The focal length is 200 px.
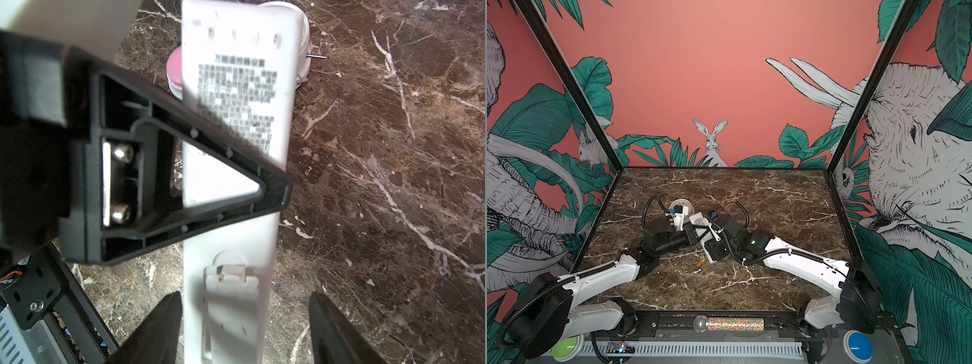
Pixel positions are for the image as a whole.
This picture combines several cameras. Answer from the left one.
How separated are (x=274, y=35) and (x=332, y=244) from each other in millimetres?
223

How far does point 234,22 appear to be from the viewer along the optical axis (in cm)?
8.0

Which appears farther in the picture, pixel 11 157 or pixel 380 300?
pixel 380 300

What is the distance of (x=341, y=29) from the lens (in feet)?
1.051

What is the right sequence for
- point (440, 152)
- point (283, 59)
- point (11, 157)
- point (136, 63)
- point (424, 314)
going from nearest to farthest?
point (11, 157) → point (283, 59) → point (424, 314) → point (440, 152) → point (136, 63)

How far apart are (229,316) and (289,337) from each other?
0.534 feet

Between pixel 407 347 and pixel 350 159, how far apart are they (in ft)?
0.652

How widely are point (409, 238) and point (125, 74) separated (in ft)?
0.967

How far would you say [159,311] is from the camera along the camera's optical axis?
0.076 metres

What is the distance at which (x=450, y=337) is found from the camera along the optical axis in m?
0.200

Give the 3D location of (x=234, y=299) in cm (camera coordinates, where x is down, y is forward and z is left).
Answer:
(5.6, 10.2, 0.4)

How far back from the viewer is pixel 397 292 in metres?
0.217

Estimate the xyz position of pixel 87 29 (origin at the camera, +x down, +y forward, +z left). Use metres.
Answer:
(-0.055, 0.080, 0.059)

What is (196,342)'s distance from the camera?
0.112m

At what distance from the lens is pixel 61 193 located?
0.211 feet

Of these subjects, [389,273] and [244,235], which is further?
[389,273]

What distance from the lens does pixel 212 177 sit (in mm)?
92
